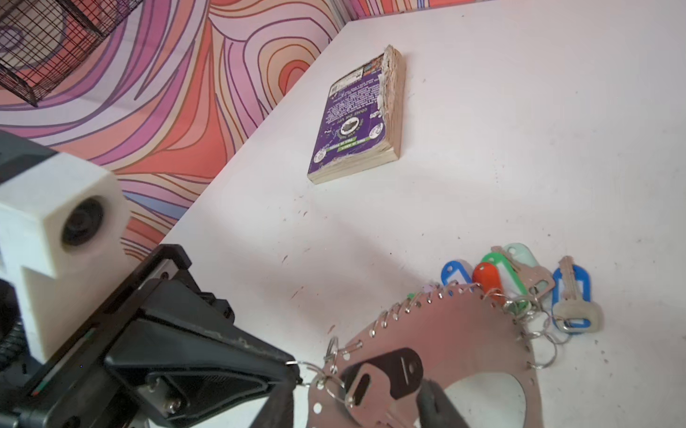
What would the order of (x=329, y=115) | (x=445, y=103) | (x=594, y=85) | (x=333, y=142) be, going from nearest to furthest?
1. (x=594, y=85)
2. (x=445, y=103)
3. (x=333, y=142)
4. (x=329, y=115)

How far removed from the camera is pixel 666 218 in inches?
8.42

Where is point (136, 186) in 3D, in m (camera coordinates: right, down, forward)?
(-0.388, -0.048, 0.609)

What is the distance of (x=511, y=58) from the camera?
0.38 meters

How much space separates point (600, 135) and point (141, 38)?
0.67m

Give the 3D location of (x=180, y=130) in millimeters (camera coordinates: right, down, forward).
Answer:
(-314, -152, 627)

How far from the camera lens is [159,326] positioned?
0.15 m

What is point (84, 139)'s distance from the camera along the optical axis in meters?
0.55

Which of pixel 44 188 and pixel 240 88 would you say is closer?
pixel 44 188

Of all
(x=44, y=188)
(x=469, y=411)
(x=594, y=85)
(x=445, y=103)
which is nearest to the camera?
(x=44, y=188)

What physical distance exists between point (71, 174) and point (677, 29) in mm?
467

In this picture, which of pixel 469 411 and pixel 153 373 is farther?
pixel 469 411

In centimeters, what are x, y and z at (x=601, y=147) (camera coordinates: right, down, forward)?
(22.2, -5.3, 26.5)

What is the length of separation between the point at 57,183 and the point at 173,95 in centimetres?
57.5

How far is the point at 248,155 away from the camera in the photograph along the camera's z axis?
2.003 feet

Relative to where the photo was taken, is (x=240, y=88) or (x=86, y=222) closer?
(x=86, y=222)

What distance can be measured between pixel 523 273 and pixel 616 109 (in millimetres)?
170

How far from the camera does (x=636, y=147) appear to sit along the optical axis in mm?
250

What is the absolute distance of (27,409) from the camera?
0.414ft

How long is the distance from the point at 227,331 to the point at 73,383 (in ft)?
0.19

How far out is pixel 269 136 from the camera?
0.61 m

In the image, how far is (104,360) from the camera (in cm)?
13.9

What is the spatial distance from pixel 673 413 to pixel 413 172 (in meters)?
0.27
